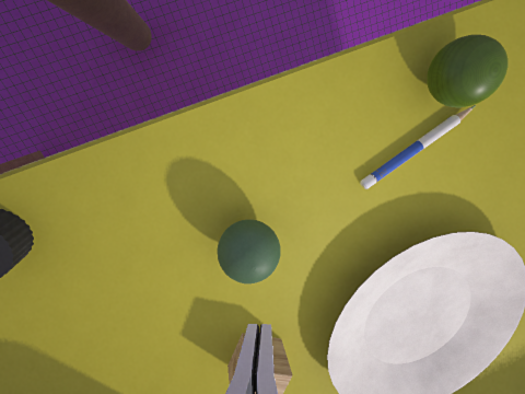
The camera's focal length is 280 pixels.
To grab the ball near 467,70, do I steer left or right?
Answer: right
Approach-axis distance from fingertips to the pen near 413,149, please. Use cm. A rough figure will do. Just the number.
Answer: 10
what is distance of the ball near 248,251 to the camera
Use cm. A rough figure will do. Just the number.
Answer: 16
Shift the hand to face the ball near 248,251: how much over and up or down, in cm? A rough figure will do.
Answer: 1 left, 2 up
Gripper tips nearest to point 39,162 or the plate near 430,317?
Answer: point 39,162
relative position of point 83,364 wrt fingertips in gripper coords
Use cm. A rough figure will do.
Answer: 13 left, 8 down, 6 forward
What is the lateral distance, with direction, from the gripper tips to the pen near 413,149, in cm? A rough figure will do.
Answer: 10 right
